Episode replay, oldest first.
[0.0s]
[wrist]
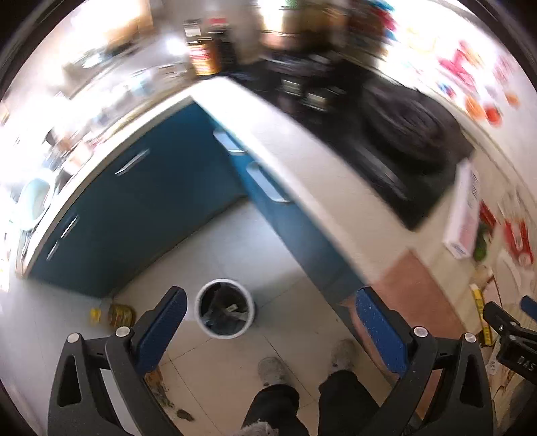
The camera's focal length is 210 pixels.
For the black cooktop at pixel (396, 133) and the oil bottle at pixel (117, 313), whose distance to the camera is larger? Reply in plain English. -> The oil bottle is the more distant one.
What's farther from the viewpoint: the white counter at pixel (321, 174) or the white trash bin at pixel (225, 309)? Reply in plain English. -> My answer is the white trash bin.
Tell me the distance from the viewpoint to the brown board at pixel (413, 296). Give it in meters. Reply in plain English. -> It's about 0.240 m away.
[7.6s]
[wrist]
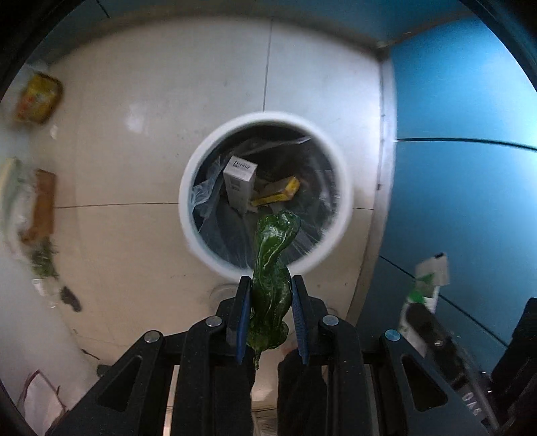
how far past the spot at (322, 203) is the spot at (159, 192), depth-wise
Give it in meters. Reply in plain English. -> It's 0.120 m deeper.
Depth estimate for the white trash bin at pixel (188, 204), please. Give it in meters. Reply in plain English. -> 0.240 m from the camera.
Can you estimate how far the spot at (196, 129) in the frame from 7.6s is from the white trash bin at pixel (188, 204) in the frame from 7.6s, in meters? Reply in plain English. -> My estimate is 0.302 m.
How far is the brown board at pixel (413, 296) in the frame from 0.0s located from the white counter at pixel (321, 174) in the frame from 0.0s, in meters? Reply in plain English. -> Roughly 0.251 m.
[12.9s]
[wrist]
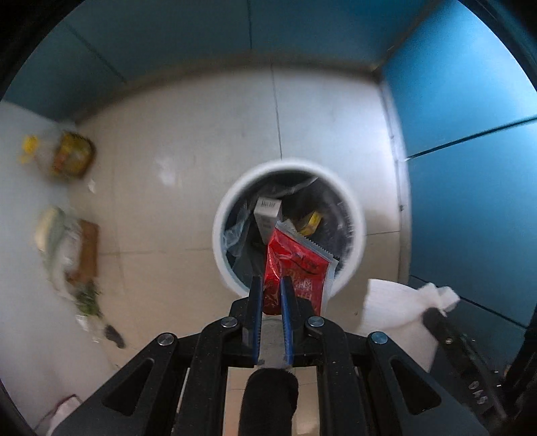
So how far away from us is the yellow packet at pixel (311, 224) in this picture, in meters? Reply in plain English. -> I'd say 0.434 m.
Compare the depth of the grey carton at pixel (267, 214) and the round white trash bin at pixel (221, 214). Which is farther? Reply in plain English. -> The grey carton, it's more distant.
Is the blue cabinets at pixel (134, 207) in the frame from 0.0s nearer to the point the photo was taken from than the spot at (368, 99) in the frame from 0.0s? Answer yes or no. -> No.
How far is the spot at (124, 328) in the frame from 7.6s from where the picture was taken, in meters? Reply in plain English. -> Maybe 0.554 m.
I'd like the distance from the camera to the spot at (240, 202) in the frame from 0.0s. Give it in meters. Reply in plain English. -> About 1.217 m from the camera.
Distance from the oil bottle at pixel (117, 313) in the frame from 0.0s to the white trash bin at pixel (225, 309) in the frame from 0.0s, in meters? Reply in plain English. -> 0.733 m or so.
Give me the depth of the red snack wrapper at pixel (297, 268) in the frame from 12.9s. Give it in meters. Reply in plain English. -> 0.133 m or so.
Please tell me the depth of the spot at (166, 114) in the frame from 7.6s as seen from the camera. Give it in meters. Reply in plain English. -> Close to 0.411 m.
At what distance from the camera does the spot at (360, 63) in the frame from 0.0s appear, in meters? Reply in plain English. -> It's about 0.505 m away.
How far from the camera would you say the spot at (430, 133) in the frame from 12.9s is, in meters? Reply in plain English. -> It's roughly 0.343 m from the lens.
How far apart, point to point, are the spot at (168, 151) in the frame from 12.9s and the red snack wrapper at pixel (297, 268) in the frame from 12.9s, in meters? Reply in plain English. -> 0.590 m
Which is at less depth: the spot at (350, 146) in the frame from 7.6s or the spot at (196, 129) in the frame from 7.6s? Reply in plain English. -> The closer one is the spot at (196, 129) in the frame from 7.6s.
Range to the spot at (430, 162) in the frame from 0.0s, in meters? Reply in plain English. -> The spot at (430, 162) in the frame from 0.0s sits about 0.317 m away.
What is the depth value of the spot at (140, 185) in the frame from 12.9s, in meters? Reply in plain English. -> That's 0.551 m.
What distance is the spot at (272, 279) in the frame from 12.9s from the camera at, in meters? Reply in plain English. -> It's roughly 0.126 m from the lens.
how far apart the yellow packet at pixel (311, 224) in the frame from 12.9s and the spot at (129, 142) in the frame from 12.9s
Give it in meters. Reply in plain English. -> Close to 0.643 m.
